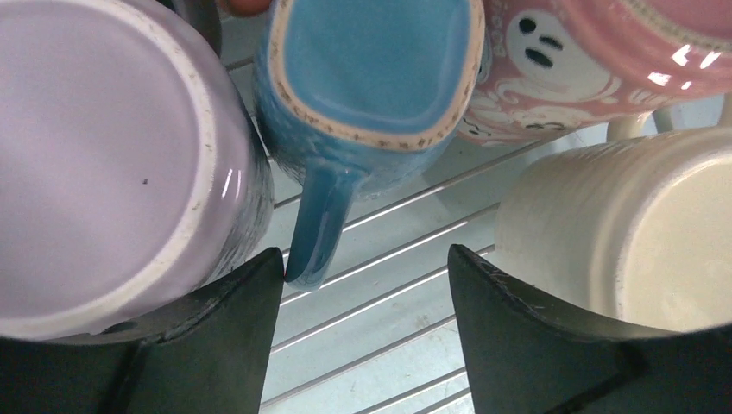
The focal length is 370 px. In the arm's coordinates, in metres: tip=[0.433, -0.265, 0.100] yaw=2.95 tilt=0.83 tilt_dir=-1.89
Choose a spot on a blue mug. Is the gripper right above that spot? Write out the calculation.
Blue mug: pixel (367, 65)
Going straight down, the gripper lands at: (346, 227)
Error right in the image ≈ -0.007 m (measured parallel to the ground, though from here the point appears right of the landing spot)
Error up in the image ≈ 0.055 m
Image right, in the arm's axes = (cos(yaw), sin(yaw)) = (cos(2.95), sin(2.95)) = (-0.982, 0.190)
Image up, in the arm's axes = (-sin(yaw), cos(yaw)) = (-0.190, -0.982)
Move = error right * image right + error up * image up = -0.007 * (-0.982, 0.190) + 0.055 * (-0.190, -0.982) = (-0.004, -0.055) m
Goal = tip + move = (0.433, -0.265) + (-0.004, -0.055) = (0.429, -0.320) m
Distance to move = sqrt((-0.004)^2 + (-0.055)^2) = 0.055 m
Lined up (within 0.02 m)? 0.055 >= 0.02, so no
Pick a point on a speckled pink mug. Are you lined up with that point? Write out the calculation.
Speckled pink mug: pixel (593, 60)
Going straight down, the gripper lands at: (346, 227)
Error right in the image ≈ 0.050 m
Error up in the image ≈ 0.058 m
Image right, in the arm's axes = (cos(yaw), sin(yaw)) = (cos(2.95), sin(2.95)) = (-0.982, 0.190)
Image up, in the arm's axes = (-sin(yaw), cos(yaw)) = (-0.190, -0.982)
Move = error right * image right + error up * image up = 0.050 * (-0.982, 0.190) + 0.058 * (-0.190, -0.982) = (-0.060, -0.047) m
Goal = tip + move = (0.433, -0.265) + (-0.060, -0.047) = (0.373, -0.312) m
Distance to move = sqrt((-0.060)^2 + (-0.047)^2) = 0.076 m
Lined up (within 0.02 m)? 0.076 >= 0.02, so no
